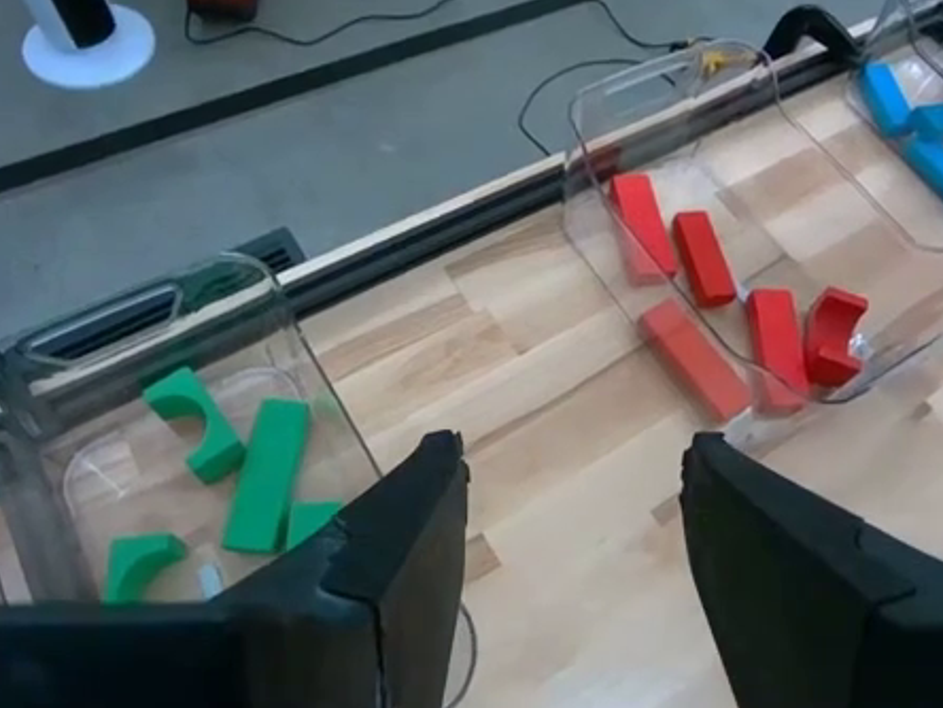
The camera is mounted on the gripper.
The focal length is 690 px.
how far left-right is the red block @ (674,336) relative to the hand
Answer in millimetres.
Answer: I'd say 98 mm right.
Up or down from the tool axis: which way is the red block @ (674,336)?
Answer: Go down.
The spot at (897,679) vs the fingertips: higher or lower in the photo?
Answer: The spot at (897,679) is lower in the photo.
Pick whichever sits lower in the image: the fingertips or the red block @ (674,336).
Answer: In the image, the fingertips appear lower than the red block @ (674,336).
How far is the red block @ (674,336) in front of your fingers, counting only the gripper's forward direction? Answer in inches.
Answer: 13.7 in more.
